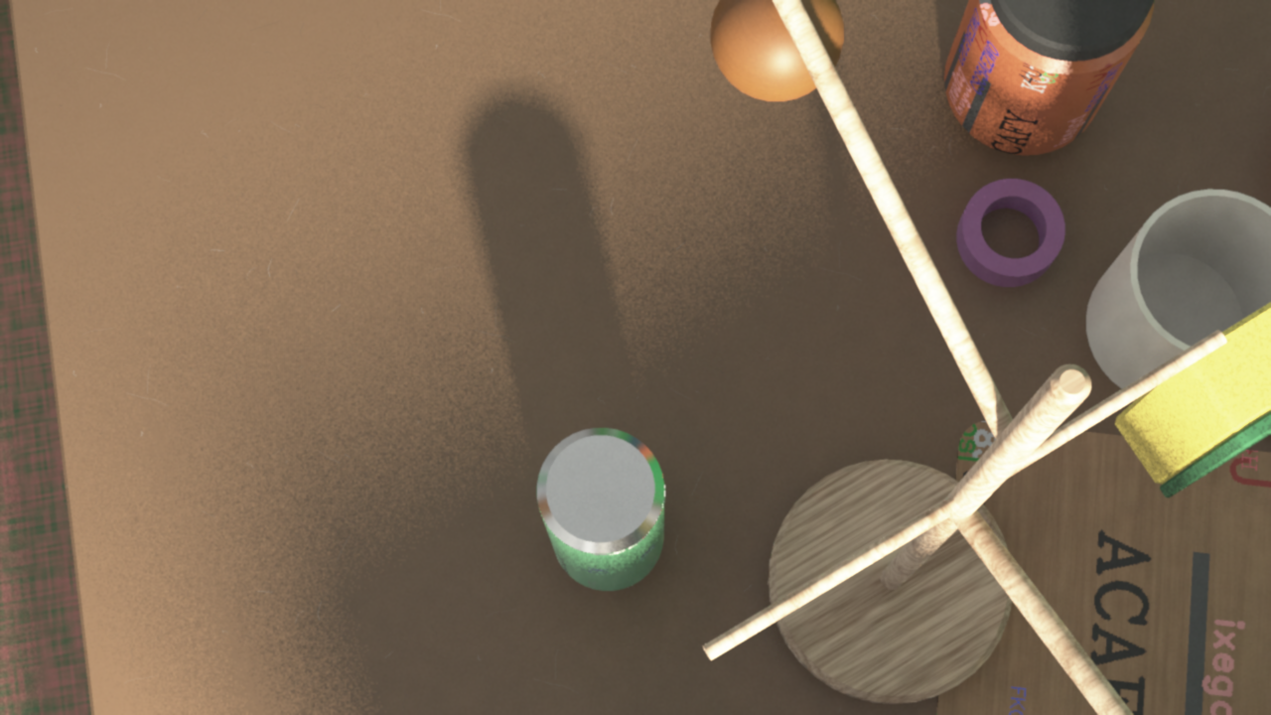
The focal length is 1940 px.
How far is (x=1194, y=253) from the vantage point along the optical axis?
951 millimetres

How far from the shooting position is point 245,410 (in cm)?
94.8

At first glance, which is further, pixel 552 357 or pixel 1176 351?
pixel 552 357

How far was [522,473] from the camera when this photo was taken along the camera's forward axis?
0.939 m

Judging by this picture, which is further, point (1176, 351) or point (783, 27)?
point (1176, 351)

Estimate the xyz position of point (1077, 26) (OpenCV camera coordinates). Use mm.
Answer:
(193, -145, 849)

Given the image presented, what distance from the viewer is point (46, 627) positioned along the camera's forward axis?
1.770 meters

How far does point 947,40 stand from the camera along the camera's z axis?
99.0cm

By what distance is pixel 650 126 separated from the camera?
98.0cm

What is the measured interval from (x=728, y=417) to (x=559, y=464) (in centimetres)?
16.1

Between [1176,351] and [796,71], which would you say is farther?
[1176,351]

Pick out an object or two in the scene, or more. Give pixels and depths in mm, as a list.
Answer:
- ball [770, 47]: 578 mm

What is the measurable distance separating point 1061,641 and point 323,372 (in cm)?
42.1

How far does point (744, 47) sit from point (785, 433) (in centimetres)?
38.6

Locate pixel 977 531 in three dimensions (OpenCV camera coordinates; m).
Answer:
(0.123, 0.063, 0.697)

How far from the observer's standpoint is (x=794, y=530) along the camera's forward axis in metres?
0.914

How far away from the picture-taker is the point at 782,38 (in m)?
0.576

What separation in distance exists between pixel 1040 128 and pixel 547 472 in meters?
0.307
